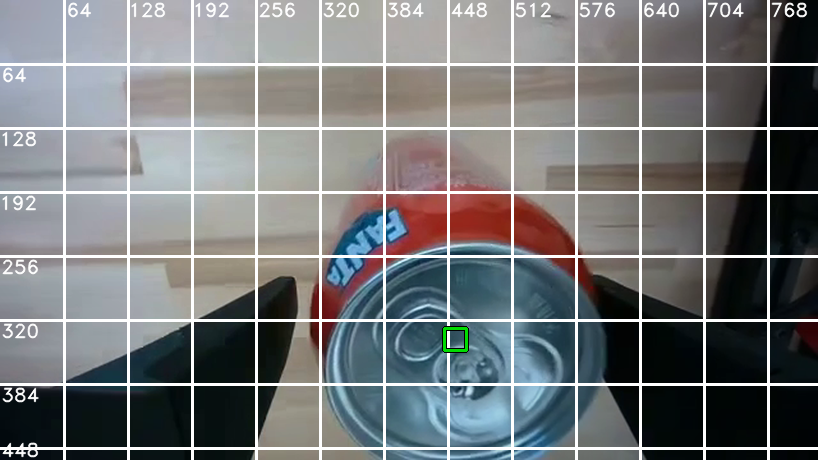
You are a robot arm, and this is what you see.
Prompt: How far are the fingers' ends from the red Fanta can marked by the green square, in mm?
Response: The fingertips are 26 millimeters from the red Fanta can marked by the green square.

